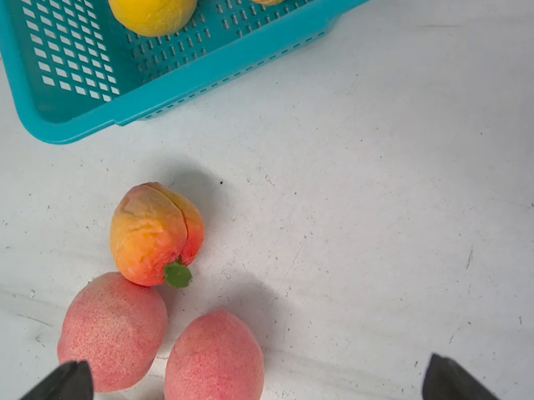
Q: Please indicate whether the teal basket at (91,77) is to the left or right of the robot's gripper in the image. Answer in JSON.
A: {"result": "left"}
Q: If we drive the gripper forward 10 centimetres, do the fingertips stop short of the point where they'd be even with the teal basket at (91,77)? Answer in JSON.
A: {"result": true}
